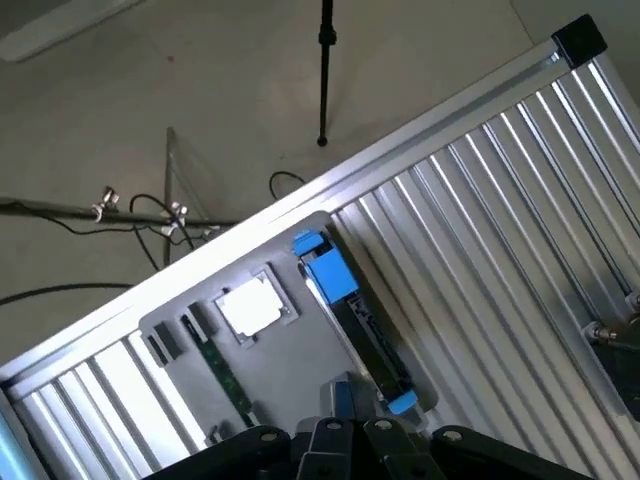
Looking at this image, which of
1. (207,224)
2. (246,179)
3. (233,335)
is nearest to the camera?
(233,335)

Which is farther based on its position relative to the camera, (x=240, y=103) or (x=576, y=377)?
(x=240, y=103)

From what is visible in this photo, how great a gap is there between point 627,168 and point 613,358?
0.594 feet

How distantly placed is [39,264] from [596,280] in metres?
1.402

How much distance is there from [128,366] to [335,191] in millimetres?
260

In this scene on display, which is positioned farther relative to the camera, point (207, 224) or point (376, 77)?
point (376, 77)

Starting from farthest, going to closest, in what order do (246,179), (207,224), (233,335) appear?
(246,179), (207,224), (233,335)

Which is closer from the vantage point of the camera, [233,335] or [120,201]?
[233,335]

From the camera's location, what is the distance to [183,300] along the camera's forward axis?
1.208 ft

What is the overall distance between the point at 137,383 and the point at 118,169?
1012 mm

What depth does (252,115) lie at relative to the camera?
3.967 ft

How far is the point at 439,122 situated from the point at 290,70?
0.962m

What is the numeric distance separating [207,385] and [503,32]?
134.2 centimetres

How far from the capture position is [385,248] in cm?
37.7

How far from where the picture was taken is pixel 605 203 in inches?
14.77

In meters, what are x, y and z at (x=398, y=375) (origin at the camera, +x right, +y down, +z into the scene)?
(0.045, 0.074, 0.221)

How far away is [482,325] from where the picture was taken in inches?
14.88

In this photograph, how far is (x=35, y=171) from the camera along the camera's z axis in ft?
3.971

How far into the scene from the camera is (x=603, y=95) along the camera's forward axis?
37.6cm

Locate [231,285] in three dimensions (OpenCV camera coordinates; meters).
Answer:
(-0.082, 0.038, 0.366)

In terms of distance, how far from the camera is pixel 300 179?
1.206m

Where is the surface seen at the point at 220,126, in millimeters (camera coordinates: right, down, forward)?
(-304, -364, 1208)

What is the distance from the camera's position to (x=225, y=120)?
1208 millimetres
